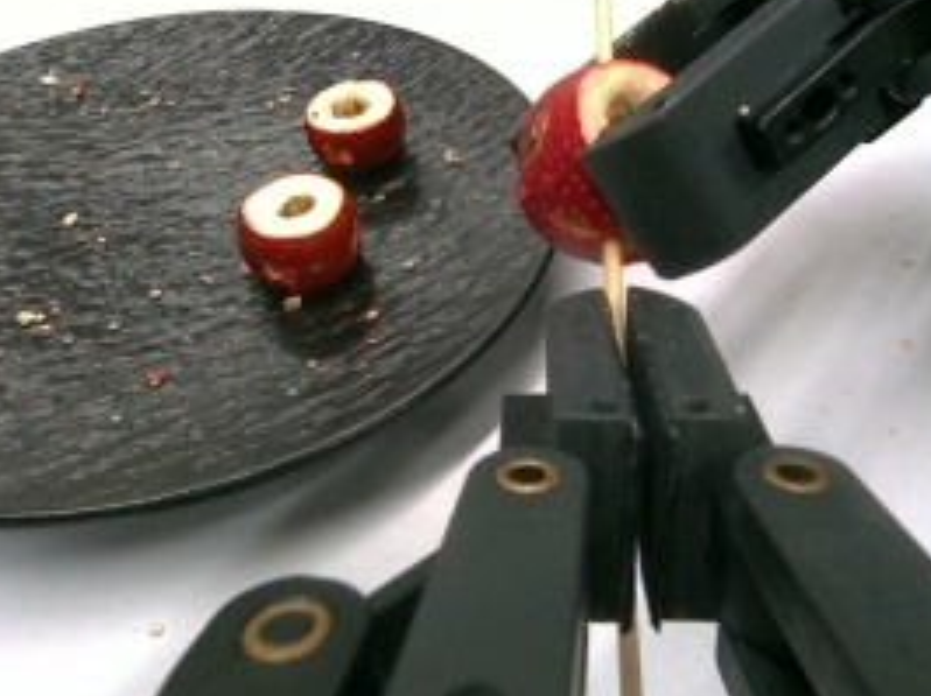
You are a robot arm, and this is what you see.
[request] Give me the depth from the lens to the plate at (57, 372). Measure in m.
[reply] About 0.171 metres.
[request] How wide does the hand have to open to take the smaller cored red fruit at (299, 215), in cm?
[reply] Probably around 2.8 centimetres.
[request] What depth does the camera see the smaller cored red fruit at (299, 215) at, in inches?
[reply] It's about 7.7 inches away.
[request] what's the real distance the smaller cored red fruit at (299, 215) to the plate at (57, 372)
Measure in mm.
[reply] Best guess: 66 millimetres.
